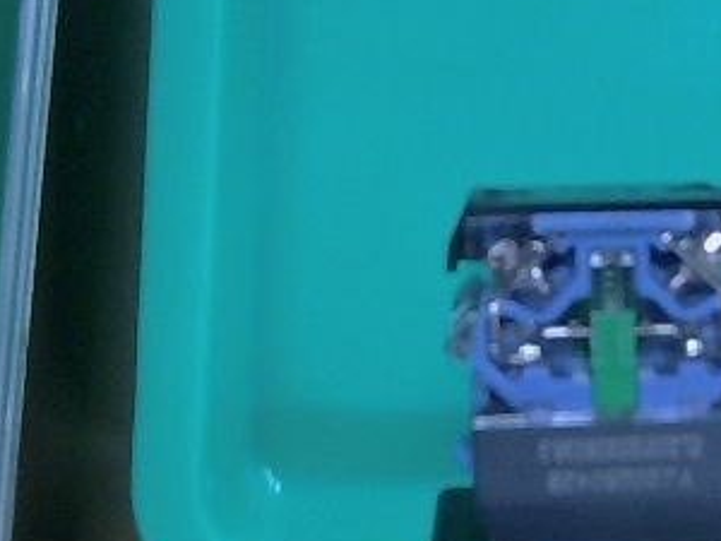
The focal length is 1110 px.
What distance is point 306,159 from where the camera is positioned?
10.43 inches

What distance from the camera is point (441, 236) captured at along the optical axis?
0.272 m

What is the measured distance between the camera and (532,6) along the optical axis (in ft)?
0.866

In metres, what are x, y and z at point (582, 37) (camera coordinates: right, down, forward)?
(0.054, -0.057, 0.267)

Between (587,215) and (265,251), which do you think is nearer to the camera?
(587,215)

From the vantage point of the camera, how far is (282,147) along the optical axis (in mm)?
264

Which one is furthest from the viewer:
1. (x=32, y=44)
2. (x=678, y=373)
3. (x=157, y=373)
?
(x=157, y=373)

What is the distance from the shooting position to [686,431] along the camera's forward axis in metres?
0.129

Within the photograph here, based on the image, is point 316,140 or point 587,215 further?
point 316,140

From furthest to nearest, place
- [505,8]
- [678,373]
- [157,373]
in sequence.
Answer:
[505,8], [157,373], [678,373]

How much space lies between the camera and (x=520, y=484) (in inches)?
5.24

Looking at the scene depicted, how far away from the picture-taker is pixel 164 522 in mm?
249

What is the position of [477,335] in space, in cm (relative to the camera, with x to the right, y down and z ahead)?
(1.4, 0.8, 13.9)

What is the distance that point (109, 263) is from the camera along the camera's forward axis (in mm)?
264

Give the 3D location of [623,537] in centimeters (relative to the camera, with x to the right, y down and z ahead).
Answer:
(3.1, 3.1, 13.1)

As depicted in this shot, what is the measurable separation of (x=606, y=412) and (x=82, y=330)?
0.162 m

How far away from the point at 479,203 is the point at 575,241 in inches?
0.53

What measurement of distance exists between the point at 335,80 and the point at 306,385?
0.073 metres

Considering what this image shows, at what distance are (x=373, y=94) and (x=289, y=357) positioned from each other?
2.57 inches

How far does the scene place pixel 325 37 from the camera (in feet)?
0.854

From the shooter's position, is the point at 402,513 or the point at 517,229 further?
the point at 402,513

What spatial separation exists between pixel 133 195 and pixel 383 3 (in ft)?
0.236

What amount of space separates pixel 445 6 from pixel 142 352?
104mm
